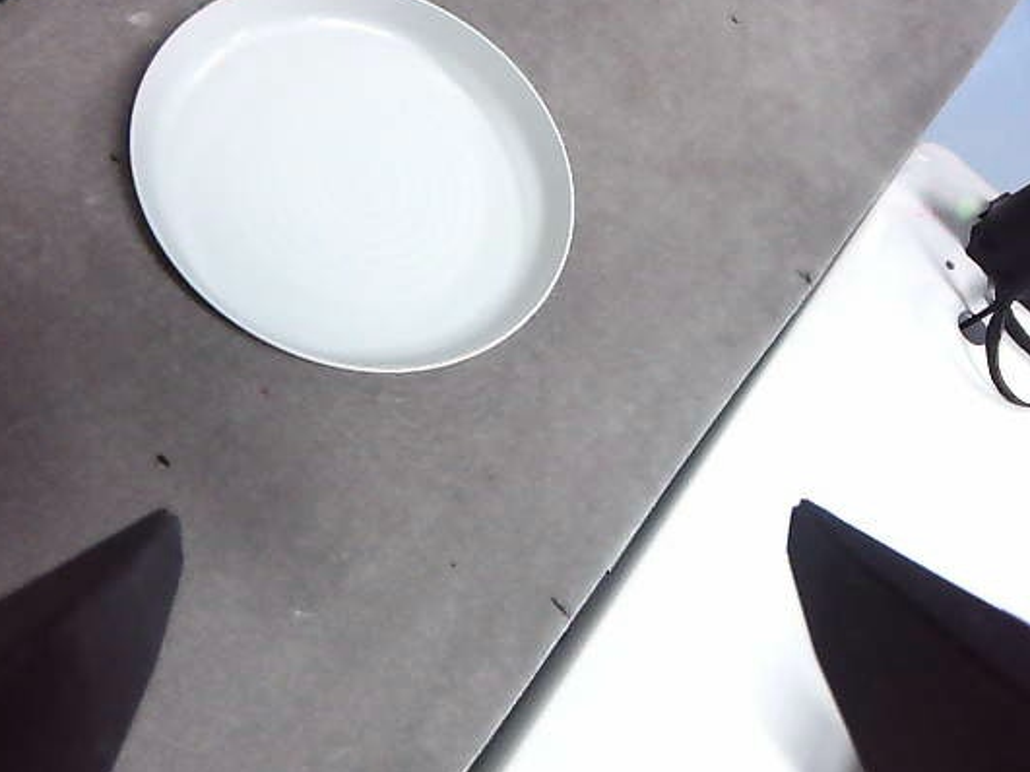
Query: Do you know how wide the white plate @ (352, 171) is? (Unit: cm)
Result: 19.0 cm
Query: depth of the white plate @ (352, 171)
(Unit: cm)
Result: 38.3 cm
